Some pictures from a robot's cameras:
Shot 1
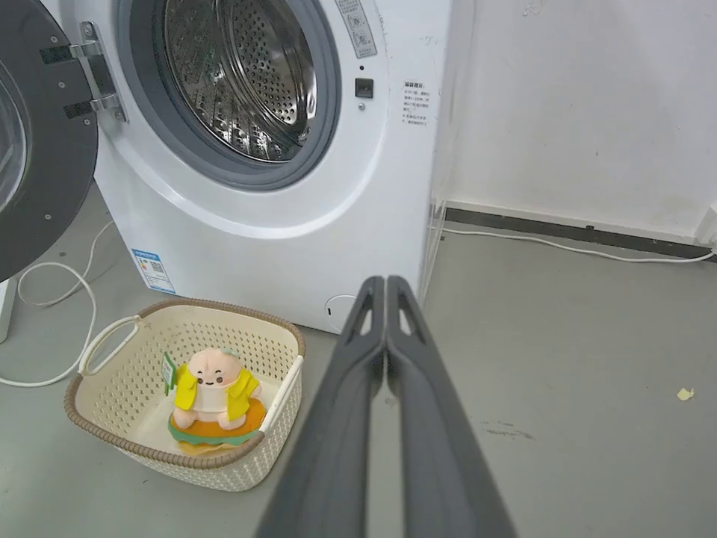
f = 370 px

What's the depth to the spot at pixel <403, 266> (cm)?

56.0

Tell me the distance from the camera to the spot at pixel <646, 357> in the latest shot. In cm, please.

69.3

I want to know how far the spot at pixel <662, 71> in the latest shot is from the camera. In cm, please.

71.6

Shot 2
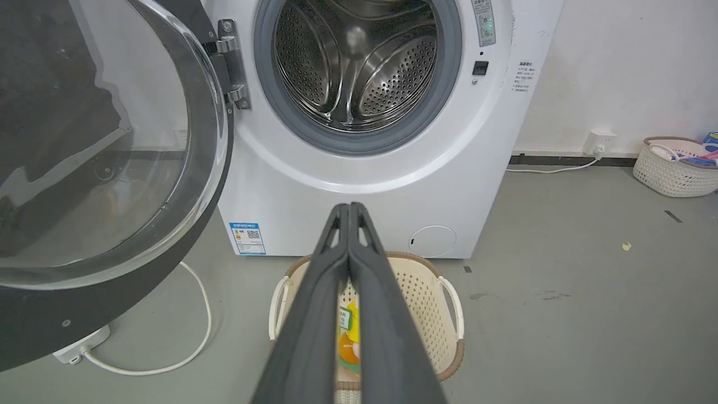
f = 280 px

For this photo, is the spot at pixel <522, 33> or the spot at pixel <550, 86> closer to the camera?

spot at pixel <522, 33>

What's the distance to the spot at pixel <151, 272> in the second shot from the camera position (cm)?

36.4

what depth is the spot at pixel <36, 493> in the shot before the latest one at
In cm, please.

53.5

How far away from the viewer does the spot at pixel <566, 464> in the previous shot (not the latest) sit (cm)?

54.8

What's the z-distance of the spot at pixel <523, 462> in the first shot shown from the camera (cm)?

55.4

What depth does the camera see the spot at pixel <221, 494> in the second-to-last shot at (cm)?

53.2

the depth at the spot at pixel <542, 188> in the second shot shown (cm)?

100.4

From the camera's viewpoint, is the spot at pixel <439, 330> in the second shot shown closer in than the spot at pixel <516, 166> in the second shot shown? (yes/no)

Yes

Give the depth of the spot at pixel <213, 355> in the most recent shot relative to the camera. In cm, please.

53.1

